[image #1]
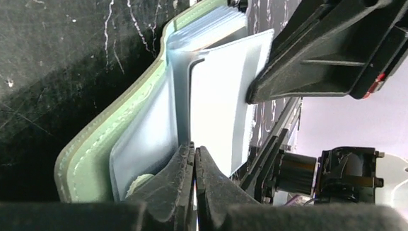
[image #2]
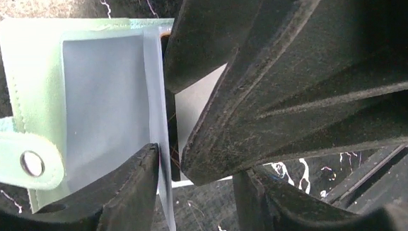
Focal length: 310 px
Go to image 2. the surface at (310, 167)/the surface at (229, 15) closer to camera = the surface at (229, 15)
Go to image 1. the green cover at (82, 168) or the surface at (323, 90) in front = the green cover at (82, 168)
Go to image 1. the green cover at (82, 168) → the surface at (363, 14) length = 14.7 centimetres
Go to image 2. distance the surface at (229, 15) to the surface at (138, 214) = 9.4 centimetres
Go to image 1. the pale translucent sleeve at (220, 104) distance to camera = 15.6 centimetres
